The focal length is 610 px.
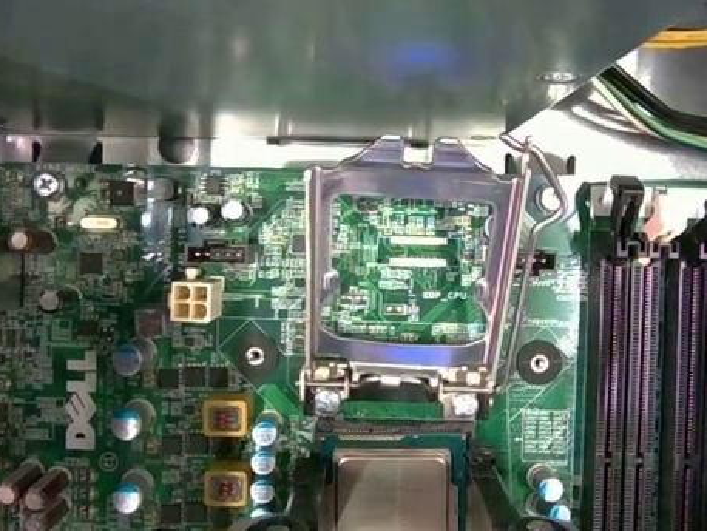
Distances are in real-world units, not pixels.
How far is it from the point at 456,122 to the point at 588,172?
53 millimetres

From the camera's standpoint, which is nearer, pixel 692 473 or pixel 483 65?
pixel 483 65

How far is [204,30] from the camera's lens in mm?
76

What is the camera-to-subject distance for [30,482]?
16.1 centimetres

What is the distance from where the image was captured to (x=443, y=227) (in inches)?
6.36

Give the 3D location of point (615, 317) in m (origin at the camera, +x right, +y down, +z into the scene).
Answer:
(0.068, 0.013, 0.157)

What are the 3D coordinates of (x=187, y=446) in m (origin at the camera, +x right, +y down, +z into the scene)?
(-0.044, 0.048, 0.165)

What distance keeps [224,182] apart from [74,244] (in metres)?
0.044

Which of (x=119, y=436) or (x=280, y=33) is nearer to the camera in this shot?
(x=280, y=33)

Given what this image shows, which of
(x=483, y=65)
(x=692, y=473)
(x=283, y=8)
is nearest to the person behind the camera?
(x=283, y=8)

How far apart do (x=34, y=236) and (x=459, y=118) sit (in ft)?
0.363

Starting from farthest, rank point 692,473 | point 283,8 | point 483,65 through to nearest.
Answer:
1. point 692,473
2. point 483,65
3. point 283,8

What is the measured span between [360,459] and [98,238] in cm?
9.0

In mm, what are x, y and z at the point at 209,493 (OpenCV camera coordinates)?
(-37, 58, 158)

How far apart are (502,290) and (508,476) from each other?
0.182ft

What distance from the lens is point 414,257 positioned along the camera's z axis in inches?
6.38

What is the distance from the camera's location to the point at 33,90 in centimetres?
11.4

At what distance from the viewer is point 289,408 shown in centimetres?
16.4

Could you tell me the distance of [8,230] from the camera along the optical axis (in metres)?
0.161

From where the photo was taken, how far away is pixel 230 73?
0.098 metres

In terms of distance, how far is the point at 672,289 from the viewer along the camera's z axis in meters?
0.157

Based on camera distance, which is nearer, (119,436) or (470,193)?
(470,193)
